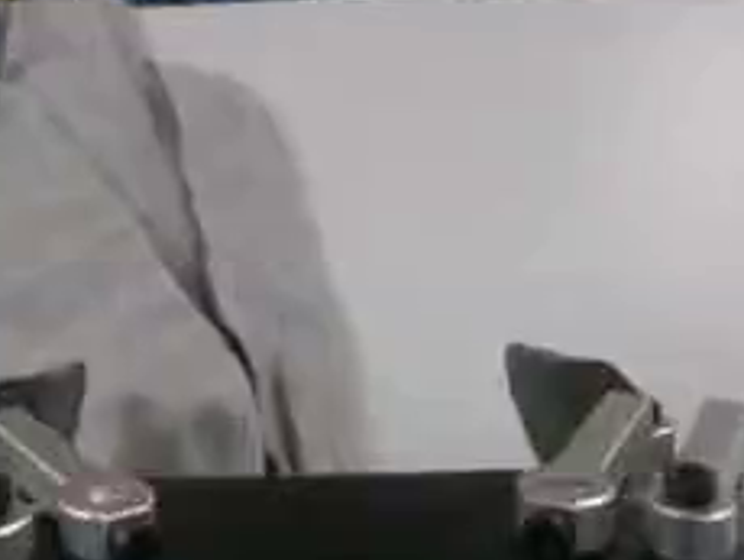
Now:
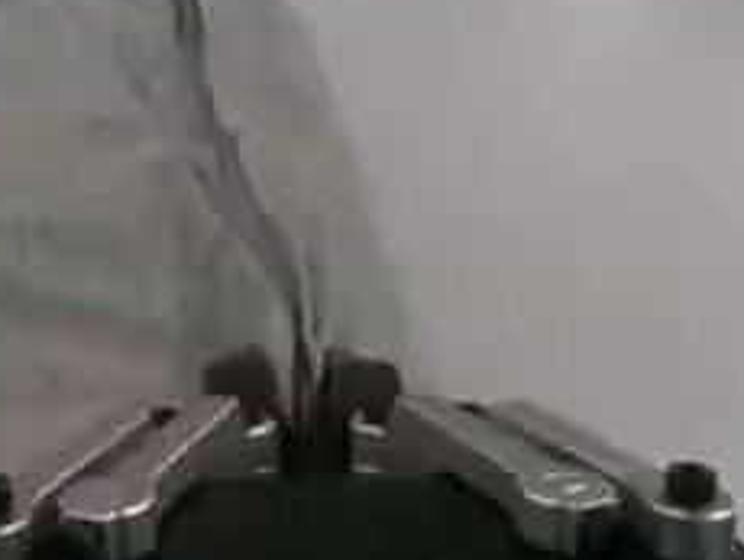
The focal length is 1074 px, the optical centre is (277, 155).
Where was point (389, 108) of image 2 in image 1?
out of view
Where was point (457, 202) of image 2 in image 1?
out of view
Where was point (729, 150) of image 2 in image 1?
out of view
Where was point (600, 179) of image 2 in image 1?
out of view
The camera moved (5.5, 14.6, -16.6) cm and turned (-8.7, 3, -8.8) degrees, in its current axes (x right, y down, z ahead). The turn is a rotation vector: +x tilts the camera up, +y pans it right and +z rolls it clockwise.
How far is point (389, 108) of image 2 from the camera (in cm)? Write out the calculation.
Match in image 1: out of view, so can't triangulate
Depth by eye ≈ 34.5 cm
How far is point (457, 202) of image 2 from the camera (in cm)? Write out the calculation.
Match in image 1: out of view, so can't triangulate
Depth by eye ≈ 31.8 cm
